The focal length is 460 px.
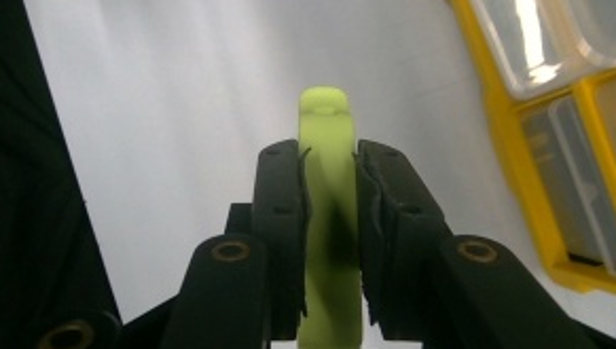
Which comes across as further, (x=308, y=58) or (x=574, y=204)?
(x=308, y=58)

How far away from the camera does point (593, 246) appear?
0.307 meters

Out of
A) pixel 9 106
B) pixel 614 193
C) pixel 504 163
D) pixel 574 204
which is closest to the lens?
pixel 614 193

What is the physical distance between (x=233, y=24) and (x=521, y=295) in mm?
353

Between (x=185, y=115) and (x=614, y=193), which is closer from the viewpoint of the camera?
(x=614, y=193)

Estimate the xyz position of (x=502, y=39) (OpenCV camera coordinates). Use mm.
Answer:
(137, -96, 328)

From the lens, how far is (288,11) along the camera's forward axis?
1.235ft

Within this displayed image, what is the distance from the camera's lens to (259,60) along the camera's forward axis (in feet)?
1.231

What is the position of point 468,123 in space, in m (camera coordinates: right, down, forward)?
(0.131, -0.041, 0.379)

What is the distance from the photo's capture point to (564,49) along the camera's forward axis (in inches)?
10.57

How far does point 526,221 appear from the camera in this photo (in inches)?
14.51

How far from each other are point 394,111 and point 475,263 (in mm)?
317

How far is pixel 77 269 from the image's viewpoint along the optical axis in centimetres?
41.4

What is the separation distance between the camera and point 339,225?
100mm

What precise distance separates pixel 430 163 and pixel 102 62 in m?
0.281

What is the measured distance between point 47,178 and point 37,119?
5.6cm

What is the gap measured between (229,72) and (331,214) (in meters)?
0.297

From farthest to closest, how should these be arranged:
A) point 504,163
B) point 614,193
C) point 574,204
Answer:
point 504,163 > point 574,204 > point 614,193

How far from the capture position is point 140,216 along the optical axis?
369 mm

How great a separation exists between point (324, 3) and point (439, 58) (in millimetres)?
104

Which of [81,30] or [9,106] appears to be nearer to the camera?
[81,30]

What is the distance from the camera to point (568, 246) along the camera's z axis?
0.342 metres

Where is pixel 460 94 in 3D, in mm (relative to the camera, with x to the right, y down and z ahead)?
(124, -66, 379)
